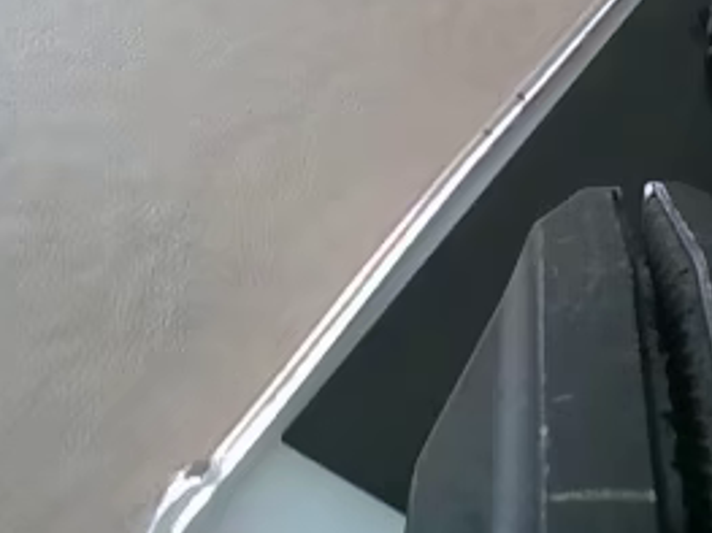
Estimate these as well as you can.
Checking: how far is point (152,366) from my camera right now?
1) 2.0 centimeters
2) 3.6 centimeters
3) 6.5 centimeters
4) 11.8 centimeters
4

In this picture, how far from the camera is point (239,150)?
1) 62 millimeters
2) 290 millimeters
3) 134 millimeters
3

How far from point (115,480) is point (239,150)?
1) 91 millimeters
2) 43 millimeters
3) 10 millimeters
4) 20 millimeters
2

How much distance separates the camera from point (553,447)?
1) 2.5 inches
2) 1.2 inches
1

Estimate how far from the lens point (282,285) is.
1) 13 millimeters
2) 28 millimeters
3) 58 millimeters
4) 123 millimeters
4

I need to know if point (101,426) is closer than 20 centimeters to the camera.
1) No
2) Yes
2

